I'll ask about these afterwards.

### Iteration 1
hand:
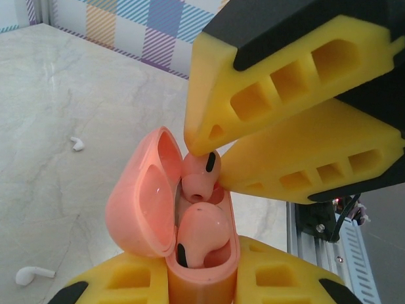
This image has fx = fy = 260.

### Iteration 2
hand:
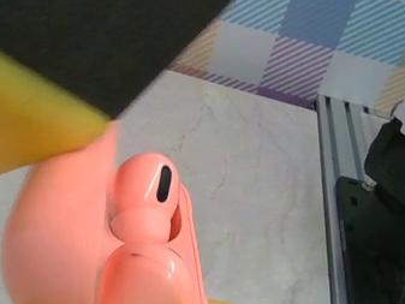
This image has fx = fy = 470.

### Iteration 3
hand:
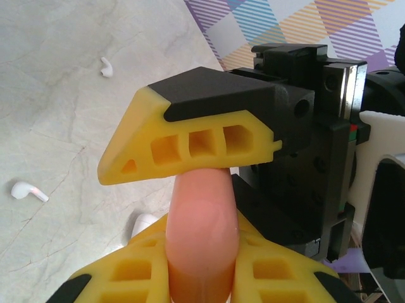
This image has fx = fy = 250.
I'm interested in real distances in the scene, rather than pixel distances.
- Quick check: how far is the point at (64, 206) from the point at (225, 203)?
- about 25 cm
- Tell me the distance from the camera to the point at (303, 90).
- about 8 cm
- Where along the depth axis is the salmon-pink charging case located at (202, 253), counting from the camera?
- about 6 cm
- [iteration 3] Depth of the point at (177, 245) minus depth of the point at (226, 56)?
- about -64 cm
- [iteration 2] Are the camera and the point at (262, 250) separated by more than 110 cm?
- no
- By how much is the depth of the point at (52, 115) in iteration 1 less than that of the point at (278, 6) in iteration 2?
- 27 cm
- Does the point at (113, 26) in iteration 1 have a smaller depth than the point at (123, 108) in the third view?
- no
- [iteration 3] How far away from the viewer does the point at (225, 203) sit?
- about 7 cm
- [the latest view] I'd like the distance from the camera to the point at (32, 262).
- about 23 cm
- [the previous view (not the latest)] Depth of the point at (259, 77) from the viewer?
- about 77 cm
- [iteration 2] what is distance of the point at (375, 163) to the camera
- about 44 cm
